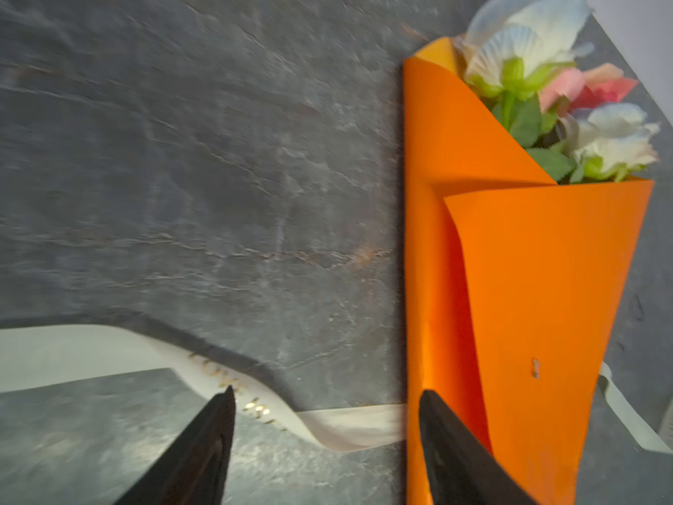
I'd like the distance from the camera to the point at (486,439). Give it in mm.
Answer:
About 208 millimeters.
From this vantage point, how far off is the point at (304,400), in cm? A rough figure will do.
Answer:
About 18 centimeters.
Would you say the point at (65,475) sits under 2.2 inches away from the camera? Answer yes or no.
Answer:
No.
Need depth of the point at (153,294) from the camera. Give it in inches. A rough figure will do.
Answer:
About 6 inches.
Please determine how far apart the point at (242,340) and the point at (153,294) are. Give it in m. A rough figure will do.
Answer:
About 0.05 meters.
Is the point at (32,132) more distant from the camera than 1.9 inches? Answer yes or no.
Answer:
Yes.
